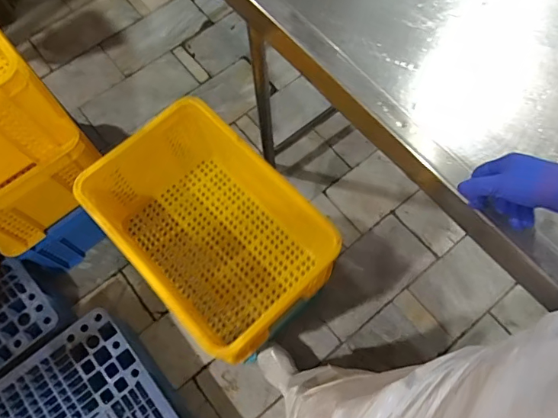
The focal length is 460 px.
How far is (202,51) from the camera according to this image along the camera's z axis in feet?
5.591

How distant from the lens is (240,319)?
1.110 metres

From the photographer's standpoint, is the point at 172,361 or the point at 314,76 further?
the point at 172,361

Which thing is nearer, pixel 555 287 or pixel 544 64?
pixel 555 287

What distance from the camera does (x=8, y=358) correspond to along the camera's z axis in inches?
47.23

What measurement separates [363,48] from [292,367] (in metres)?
0.835

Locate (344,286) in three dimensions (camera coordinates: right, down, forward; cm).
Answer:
(19.5, 23.1, 136.4)

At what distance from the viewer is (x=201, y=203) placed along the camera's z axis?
1.232 metres

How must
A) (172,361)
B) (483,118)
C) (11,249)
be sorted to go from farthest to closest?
1. (172,361)
2. (11,249)
3. (483,118)

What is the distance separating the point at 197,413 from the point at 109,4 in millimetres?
1508

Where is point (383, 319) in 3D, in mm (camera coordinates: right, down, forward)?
(306, 324, 1345)

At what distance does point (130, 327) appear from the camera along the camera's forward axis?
135.9 centimetres

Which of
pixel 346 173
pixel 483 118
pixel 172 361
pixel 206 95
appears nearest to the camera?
pixel 483 118

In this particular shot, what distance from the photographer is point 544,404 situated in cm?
22.8

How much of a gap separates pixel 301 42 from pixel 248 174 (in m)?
0.461

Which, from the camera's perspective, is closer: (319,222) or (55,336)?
(319,222)

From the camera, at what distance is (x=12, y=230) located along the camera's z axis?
1.119 metres

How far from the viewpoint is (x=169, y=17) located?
5.770 feet

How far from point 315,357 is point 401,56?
0.899 metres

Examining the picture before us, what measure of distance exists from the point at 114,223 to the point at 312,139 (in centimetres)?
69.8

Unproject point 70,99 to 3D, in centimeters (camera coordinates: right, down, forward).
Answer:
(-76.5, -40.2, 167.7)

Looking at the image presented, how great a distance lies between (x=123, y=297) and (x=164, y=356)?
0.227 metres

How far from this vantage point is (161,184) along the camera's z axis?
1222mm
